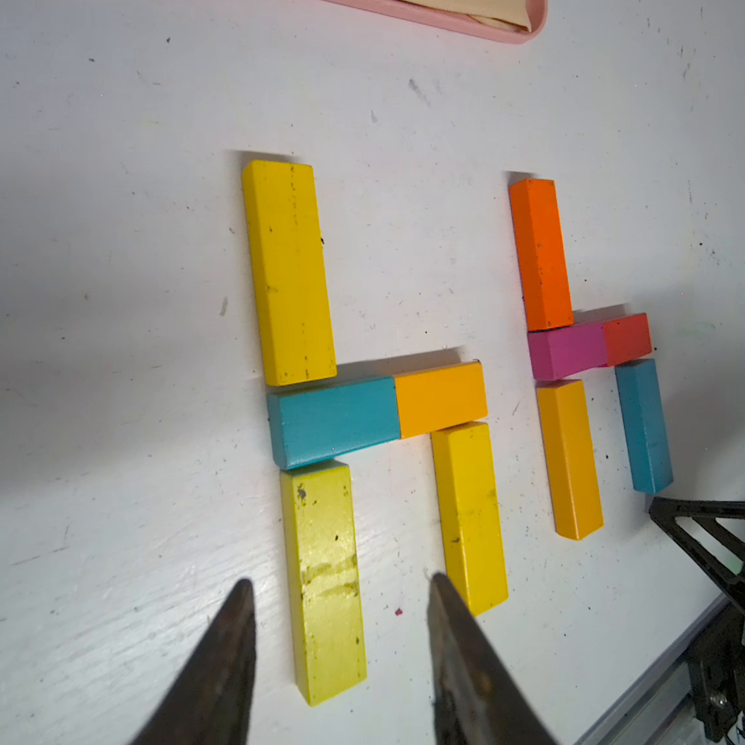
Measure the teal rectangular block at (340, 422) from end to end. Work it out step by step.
Real size ~ 6.1 cm
Endpoints: (271, 433), (398, 414)
Size in the image = sqrt((398 - 271)**2 + (433 - 414)**2) = 128 px
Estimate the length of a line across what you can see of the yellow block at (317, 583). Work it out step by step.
Real size ~ 3.0 cm
Endpoints: (289, 586), (358, 580)
Size in the image = sqrt((358 - 289)**2 + (586 - 580)**2) = 69 px
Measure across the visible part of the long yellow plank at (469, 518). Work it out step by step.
Real size ~ 3.2 cm
Endpoints: (441, 522), (498, 515)
Size in the image = sqrt((498 - 441)**2 + (522 - 515)**2) = 57 px
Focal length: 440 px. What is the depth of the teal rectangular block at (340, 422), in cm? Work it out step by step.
Depth = focal length * real size / size in the image = 440 * 6.1 / 128 = 21.0 cm
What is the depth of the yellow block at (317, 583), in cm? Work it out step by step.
Depth = focal length * real size / size in the image = 440 * 3.0 / 69 = 19.1 cm
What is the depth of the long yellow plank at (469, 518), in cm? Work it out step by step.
Depth = focal length * real size / size in the image = 440 * 3.2 / 57 = 24.7 cm
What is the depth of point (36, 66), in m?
0.160
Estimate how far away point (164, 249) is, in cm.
17.8
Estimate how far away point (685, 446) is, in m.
0.372
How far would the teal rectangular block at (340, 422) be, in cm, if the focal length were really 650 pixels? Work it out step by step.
Depth = focal length * real size / size in the image = 650 * 6.1 / 128 = 31.0 cm
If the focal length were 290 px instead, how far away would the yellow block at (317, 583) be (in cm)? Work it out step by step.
Depth = focal length * real size / size in the image = 290 * 3.0 / 69 = 12.6 cm
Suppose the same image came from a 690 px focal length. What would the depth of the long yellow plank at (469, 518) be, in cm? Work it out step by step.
Depth = focal length * real size / size in the image = 690 * 3.2 / 57 = 38.7 cm
